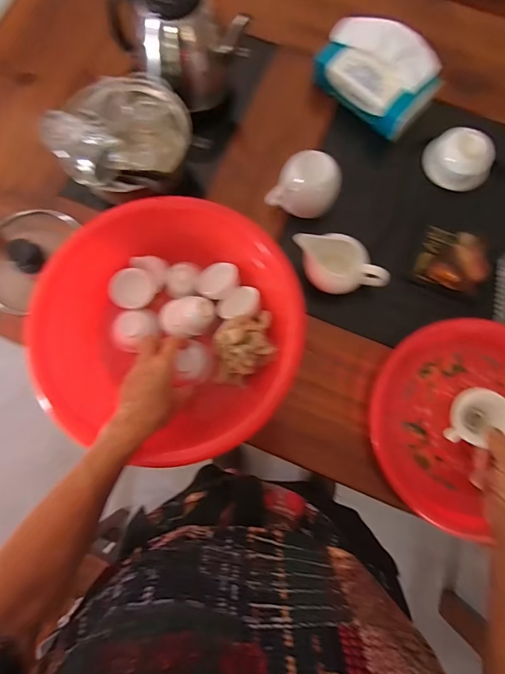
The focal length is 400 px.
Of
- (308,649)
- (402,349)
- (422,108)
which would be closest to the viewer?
(308,649)

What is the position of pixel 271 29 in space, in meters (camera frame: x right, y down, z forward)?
(0.029, -0.478, 0.620)

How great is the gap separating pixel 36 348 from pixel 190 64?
0.433 meters

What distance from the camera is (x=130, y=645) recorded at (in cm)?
22.2

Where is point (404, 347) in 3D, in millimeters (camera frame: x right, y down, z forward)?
(192, 13, 502)

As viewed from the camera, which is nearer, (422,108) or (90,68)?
(422,108)

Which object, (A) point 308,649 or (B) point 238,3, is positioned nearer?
(A) point 308,649

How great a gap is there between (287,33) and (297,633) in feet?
2.488

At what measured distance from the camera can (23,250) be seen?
53.2 cm

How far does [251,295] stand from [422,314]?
302 millimetres

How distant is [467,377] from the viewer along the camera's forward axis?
520 mm

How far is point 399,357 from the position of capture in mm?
504

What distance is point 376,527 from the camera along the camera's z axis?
3.644 ft

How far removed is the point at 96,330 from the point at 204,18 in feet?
1.387

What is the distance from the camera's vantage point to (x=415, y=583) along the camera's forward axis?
1.070m

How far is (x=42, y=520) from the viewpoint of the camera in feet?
1.084

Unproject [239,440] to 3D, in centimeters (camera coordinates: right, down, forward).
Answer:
(-1.4, 10.8, 41.6)

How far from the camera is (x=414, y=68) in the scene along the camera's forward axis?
1.740 ft

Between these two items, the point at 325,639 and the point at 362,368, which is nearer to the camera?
the point at 325,639

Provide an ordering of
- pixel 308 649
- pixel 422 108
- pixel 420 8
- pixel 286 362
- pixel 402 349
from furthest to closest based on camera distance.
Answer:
1. pixel 420 8
2. pixel 422 108
3. pixel 402 349
4. pixel 286 362
5. pixel 308 649

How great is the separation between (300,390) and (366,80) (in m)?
0.438

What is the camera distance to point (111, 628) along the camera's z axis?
0.765ft

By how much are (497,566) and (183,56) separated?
0.700m
